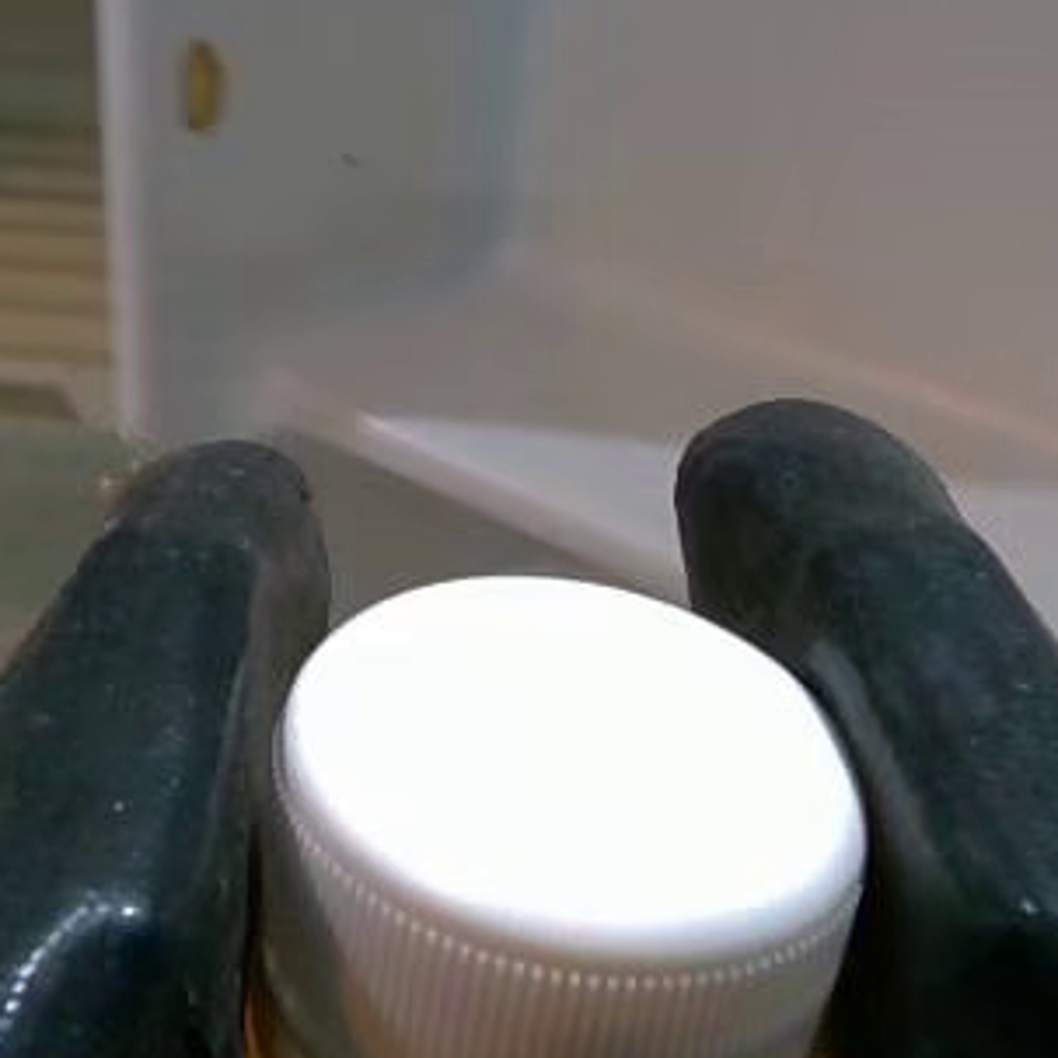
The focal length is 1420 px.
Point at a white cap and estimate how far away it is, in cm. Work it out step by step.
Pixel: (563, 843)
Opposite edges: (278, 803), (838, 952)
Span in the image = √((838 − 278)² + (952 − 803)²) = 579 px
Physical span ≈ 2.5 cm
Distance from the camera = focal length × physical span / span in the image = 1420 × 2.5 / 579 = 6.1 cm
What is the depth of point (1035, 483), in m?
0.23
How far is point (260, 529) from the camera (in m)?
0.08
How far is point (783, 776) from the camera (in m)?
0.06
